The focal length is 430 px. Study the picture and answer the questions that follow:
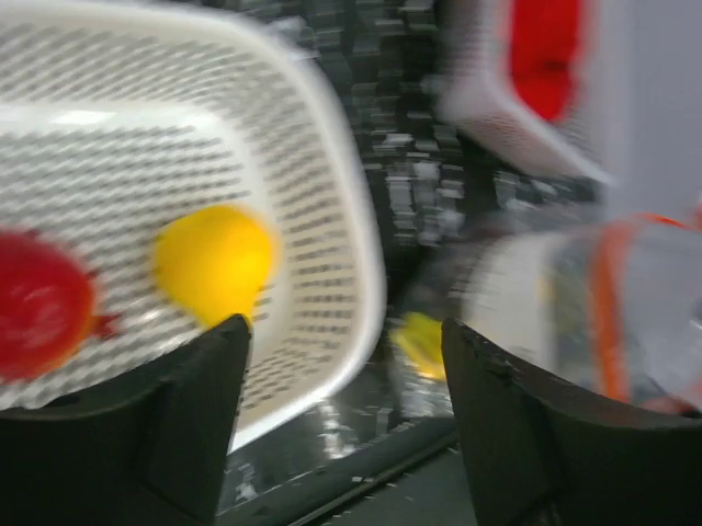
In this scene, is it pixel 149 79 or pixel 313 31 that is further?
pixel 313 31

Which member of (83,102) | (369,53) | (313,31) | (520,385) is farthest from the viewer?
(369,53)

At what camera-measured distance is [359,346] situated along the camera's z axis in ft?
0.91

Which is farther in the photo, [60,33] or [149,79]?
[149,79]

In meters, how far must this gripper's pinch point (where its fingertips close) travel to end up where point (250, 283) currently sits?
0.13

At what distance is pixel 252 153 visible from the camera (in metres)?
0.32

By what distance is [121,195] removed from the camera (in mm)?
267

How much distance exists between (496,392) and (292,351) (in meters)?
0.23

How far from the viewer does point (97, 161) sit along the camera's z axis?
261mm

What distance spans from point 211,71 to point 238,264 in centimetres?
13.8

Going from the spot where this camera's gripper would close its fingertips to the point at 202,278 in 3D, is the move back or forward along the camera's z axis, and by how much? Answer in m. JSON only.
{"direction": "forward", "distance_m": 0.102}

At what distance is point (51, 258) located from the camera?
21.0 cm

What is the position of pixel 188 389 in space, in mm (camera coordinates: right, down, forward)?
(-35, 26, 90)

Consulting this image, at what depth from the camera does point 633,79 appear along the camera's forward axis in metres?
0.58

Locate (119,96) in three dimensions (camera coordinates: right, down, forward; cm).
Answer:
(-14.9, -10.8, 26.9)

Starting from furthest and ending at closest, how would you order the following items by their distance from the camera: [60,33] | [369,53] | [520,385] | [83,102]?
[369,53], [83,102], [60,33], [520,385]

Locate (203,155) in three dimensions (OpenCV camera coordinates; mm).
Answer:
(-105, -79, 299)

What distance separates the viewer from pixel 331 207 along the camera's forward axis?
12.15 inches

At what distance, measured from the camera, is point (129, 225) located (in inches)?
10.61

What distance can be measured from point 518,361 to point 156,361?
0.08 m

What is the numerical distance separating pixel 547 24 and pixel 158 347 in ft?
1.60

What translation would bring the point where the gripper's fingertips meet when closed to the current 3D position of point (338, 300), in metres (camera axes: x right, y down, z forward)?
(-0.009, 0.006, 0.169)

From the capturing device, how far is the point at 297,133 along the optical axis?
309 mm

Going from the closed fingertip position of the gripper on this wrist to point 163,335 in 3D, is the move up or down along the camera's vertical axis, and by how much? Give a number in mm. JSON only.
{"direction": "down", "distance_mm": 25}

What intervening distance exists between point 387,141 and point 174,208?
208 millimetres

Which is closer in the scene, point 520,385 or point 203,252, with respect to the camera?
point 520,385

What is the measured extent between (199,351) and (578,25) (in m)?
0.54
